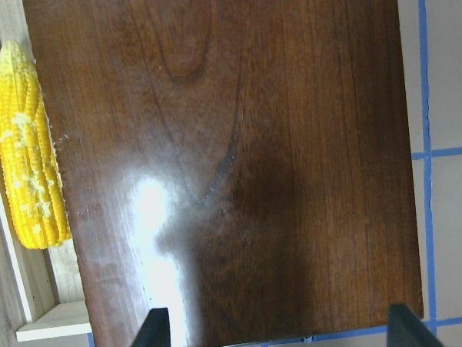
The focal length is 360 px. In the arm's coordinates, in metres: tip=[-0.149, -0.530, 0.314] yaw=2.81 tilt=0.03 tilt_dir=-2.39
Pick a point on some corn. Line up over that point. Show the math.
Corn: at (31, 176)
Going straight down, the gripper lands at: (263, 250)
Offset right in the picture: about -0.194 m
Offset up in the picture: about 0.058 m
Picture right, in the arm's axes = (cos(yaw), sin(yaw)) = (cos(2.81), sin(2.81)) = (-0.946, 0.326)
Picture up, in the arm's axes = (-sin(yaw), cos(yaw)) = (-0.326, -0.946)
Move = offset right * picture right + offset up * picture up = -0.194 * (-0.946, 0.326) + 0.058 * (-0.326, -0.946) = (0.165, -0.118) m
Goal = tip + move = (-0.149, -0.530) + (0.165, -0.118) = (0.016, -0.648) m
Distance to move = sqrt(0.165^2 + (-0.118)^2) = 0.203 m
Already lined up (within 0.02 m)? 0.203 >= 0.02, so no
